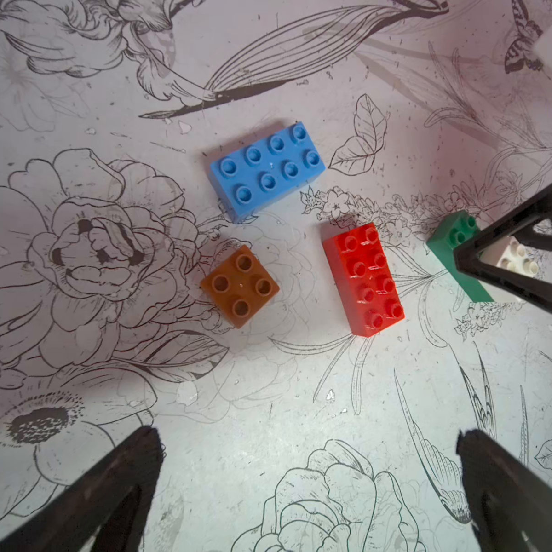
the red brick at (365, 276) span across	37 millimetres
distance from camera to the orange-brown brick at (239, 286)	170 millimetres
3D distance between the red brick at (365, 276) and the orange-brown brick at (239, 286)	79 millimetres
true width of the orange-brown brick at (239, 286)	32 millimetres
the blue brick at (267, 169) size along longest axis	66 millimetres
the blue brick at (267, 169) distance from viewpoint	181 millimetres
